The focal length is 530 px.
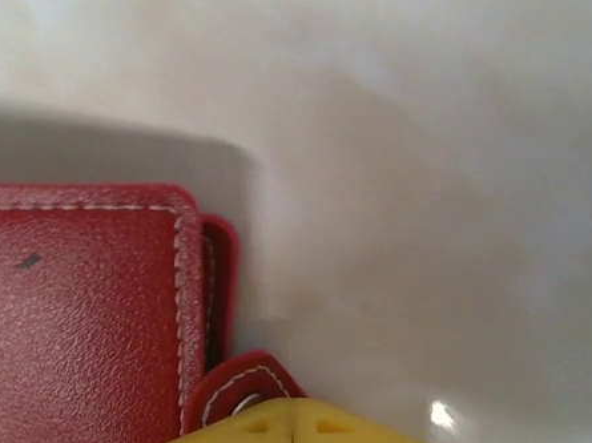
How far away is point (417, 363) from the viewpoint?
0.09 metres

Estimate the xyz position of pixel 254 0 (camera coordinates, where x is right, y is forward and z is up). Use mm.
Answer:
(-6, 80, 33)

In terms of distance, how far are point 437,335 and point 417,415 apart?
0.63 inches

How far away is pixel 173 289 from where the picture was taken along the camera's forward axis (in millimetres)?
85

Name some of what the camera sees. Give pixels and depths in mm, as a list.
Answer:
- wallet (27,357): 87 mm

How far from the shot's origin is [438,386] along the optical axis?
0.09m

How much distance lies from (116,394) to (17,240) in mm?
31

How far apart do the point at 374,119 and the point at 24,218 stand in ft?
0.18

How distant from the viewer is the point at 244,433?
0.08 m

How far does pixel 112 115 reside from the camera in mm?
87

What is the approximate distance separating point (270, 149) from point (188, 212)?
17 mm

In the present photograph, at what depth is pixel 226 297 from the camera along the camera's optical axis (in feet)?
0.29

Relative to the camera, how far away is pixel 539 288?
85mm

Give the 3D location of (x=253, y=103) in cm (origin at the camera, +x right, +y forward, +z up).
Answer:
(-0.7, 8.3, 1.9)

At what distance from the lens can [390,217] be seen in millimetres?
85
